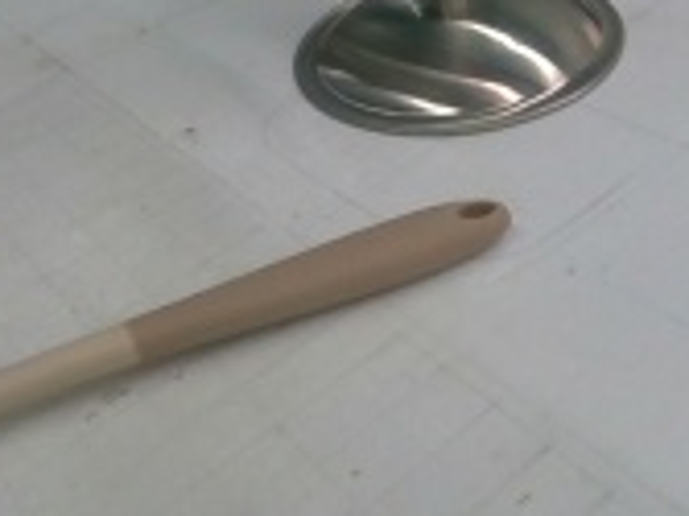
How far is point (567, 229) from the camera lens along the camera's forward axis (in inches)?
11.97

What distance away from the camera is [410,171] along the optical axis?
343 mm

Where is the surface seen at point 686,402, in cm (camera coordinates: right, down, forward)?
(9.0, 3.8, 24.7)

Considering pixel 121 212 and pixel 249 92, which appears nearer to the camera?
pixel 121 212

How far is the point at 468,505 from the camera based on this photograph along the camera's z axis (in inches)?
9.23

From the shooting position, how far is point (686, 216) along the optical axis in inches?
11.79

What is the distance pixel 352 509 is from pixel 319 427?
0.03 metres

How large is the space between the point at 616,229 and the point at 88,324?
18.0cm

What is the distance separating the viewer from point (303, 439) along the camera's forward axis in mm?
258

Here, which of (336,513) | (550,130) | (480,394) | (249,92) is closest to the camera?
(336,513)

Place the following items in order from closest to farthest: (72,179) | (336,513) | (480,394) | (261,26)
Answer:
(336,513)
(480,394)
(72,179)
(261,26)

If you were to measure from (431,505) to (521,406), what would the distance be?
1.56 inches

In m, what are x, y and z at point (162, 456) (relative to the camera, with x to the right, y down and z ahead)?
(-0.053, 0.057, 0.260)

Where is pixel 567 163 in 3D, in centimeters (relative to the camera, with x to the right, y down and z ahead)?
(8.1, -3.5, 33.0)

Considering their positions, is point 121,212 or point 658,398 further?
point 121,212

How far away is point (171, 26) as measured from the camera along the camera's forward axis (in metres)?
0.47

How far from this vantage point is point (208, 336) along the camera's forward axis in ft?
0.92

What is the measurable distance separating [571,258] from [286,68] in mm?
181

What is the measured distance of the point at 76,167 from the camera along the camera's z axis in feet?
1.25

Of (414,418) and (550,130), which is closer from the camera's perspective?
(414,418)

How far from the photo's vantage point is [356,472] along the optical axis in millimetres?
247

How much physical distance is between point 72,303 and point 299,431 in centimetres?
10.6

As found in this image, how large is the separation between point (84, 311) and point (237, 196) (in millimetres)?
75
